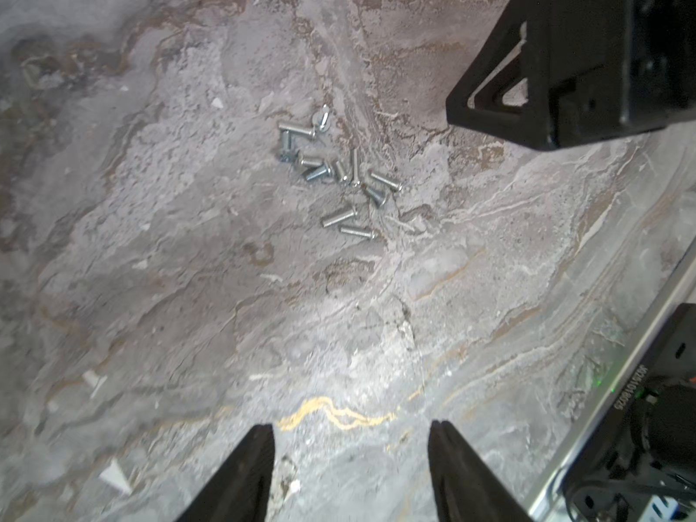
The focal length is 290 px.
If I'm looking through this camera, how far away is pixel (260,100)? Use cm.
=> 17.1 cm, roughly.
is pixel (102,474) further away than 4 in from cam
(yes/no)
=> Yes.
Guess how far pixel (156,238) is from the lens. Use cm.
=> Estimated at 15.5 cm.
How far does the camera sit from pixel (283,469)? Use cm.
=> 16.7 cm from the camera.
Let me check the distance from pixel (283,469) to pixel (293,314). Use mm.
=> Approximately 83 mm.
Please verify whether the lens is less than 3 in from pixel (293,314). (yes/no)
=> No.
